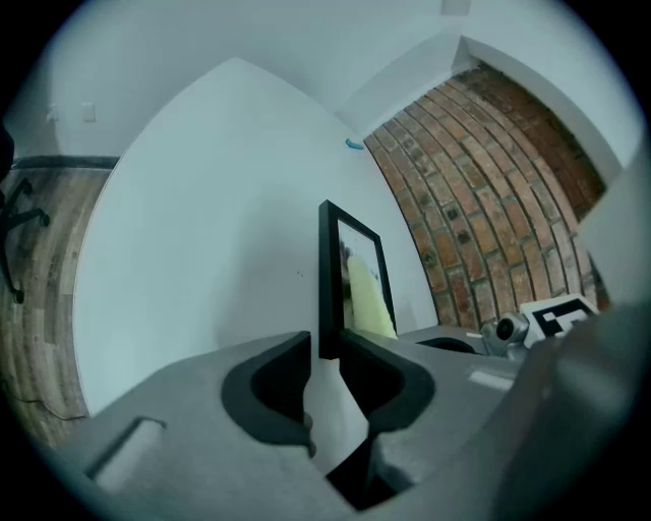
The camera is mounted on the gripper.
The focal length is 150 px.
farther object (the surface at 388,348 | the surface at 427,167)	surface at 427,167
the surface at 421,131 range from camera (centimeters)	41.9
the surface at 349,306 z-depth (centimeters)	13.0
the surface at 301,258 depth value (centimeters)	12.5
depth to the surface at 310,290 (centimeters)	12.1
the surface at 277,251 depth (from camera) (centimeters)	11.2
